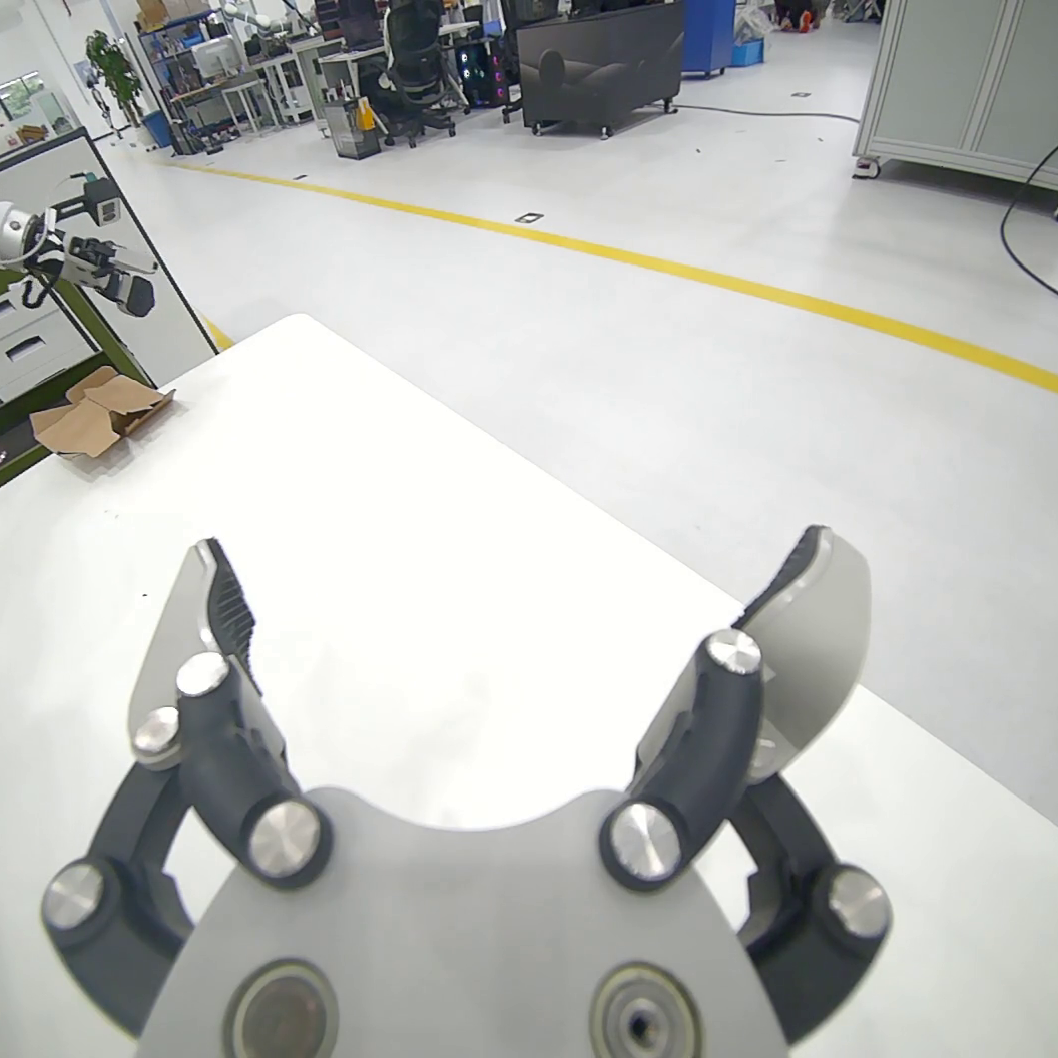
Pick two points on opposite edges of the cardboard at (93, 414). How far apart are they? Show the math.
Actual span: about 13.5 cm
Endpoints: (46, 447), (141, 383)
Span in pixels = sqrt((141 - 46)^2 + (447 - 383)^2) = 115 px
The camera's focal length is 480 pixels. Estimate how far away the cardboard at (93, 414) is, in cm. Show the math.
Distance from the camera = focal length * actual span / span in pixels = 480 * 13.5 / 115 = 56.3 cm
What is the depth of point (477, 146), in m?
3.31
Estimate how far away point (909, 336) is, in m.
1.39
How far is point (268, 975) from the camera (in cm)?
4.4
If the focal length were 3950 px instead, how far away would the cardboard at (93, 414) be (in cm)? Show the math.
Distance from the camera = focal length * actual span / span in pixels = 3950 * 13.5 / 115 = 463.7 cm
